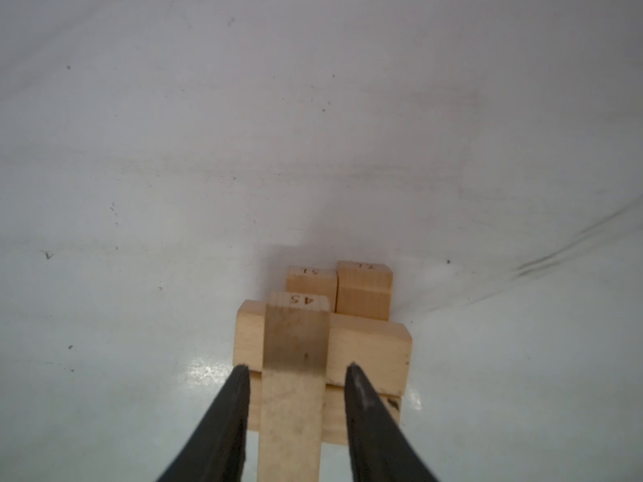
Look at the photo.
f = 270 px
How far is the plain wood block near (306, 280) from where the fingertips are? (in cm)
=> approximately 4.4 cm
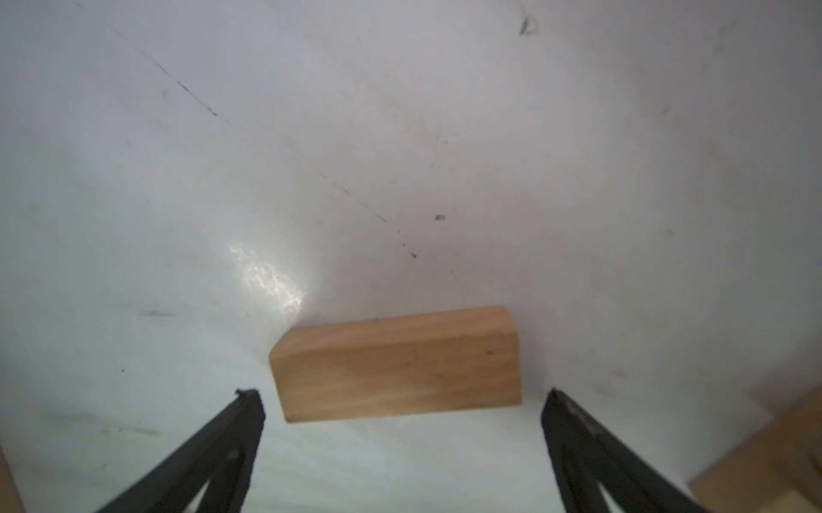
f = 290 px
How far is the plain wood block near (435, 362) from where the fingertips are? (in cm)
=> approximately 2.4 cm
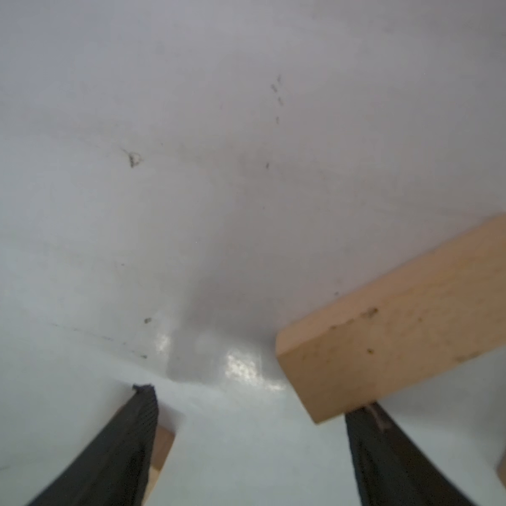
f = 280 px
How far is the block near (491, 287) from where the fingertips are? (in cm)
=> approximately 7.7 cm
